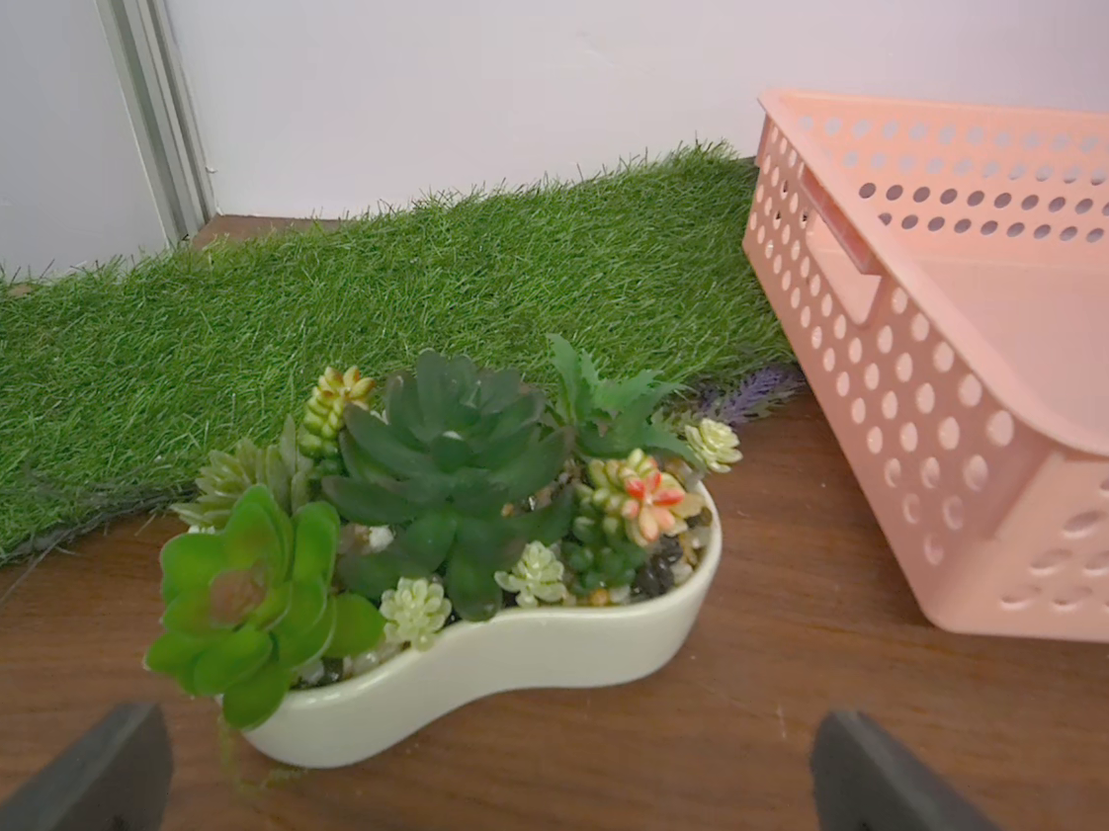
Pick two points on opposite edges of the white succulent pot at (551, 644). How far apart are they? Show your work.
Actual span ≈ 13.9 cm
Edges: (288, 763), (714, 575)
Apparent span = √((714 - 288)² + (763 - 575)²) = 466 px
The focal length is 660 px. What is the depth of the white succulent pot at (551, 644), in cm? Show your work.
Distance from the camera = focal length × actual span / apparent span = 660 × 13.9 / 466 = 19.7 cm
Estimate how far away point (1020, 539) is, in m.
0.186
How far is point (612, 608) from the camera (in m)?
0.198
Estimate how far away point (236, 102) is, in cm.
49.9
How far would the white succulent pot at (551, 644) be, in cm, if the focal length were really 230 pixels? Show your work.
Distance from the camera = focal length × actual span / apparent span = 230 × 13.9 / 466 = 6.9 cm
